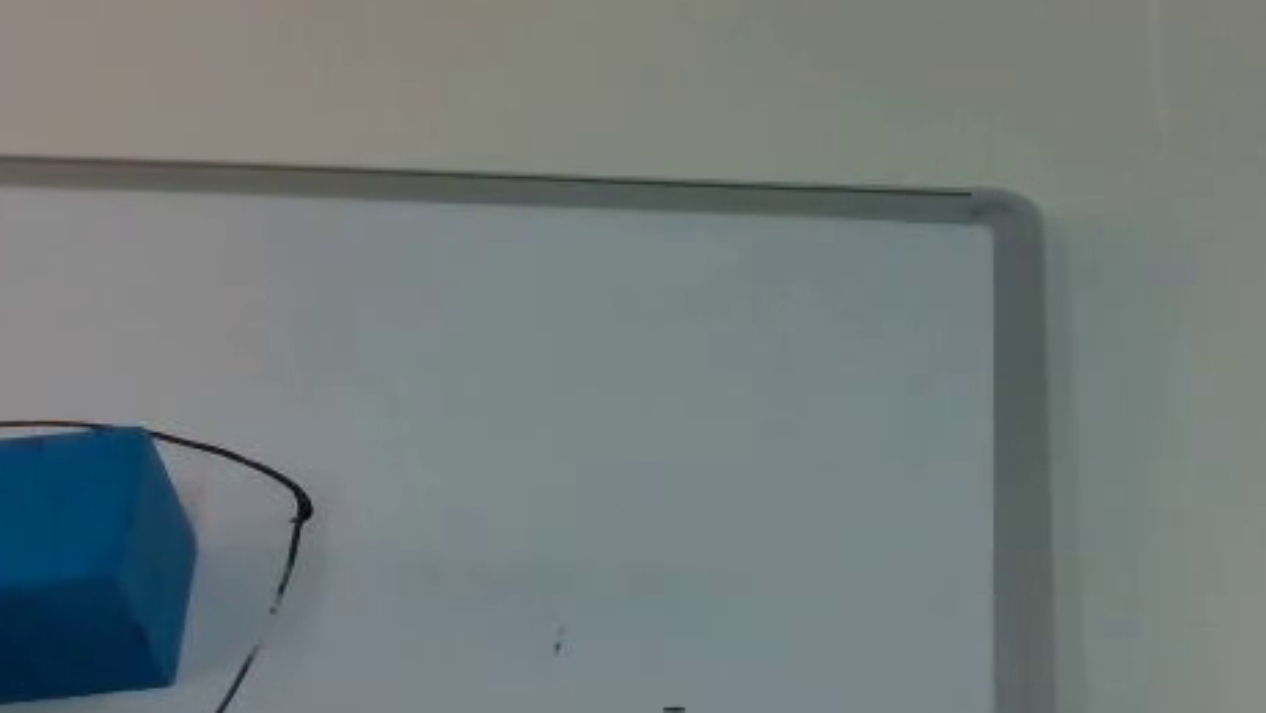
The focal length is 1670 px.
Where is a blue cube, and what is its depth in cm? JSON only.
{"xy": [78, 546], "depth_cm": 41.3}
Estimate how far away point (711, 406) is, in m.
0.517
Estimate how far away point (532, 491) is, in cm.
49.4
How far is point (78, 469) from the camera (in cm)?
42.8
